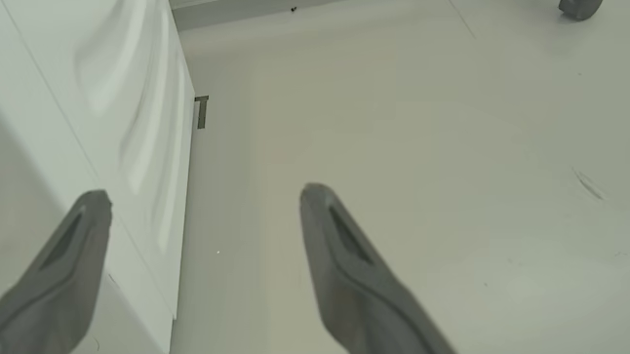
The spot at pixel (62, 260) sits 0.081 meters from the camera.
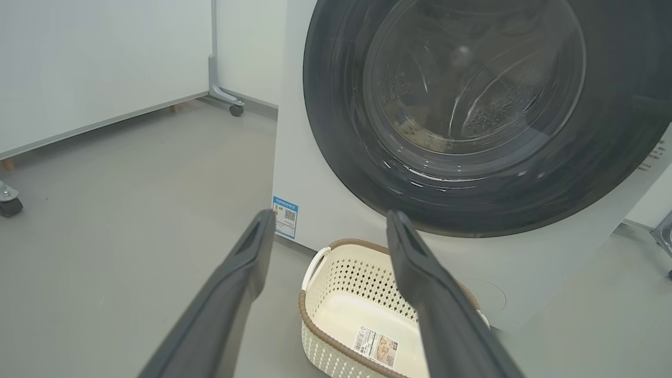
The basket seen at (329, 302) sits 0.620 meters from the camera.
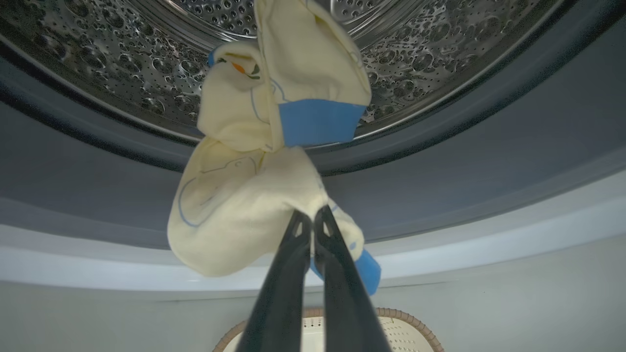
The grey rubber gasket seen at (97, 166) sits 0.143 meters from the camera.
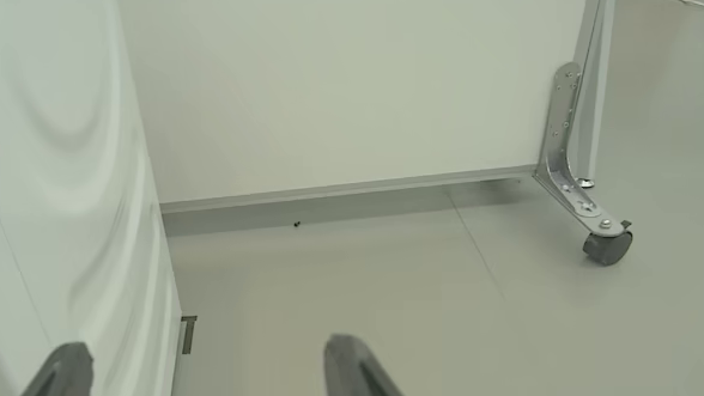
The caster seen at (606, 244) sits 0.914 meters from the camera.
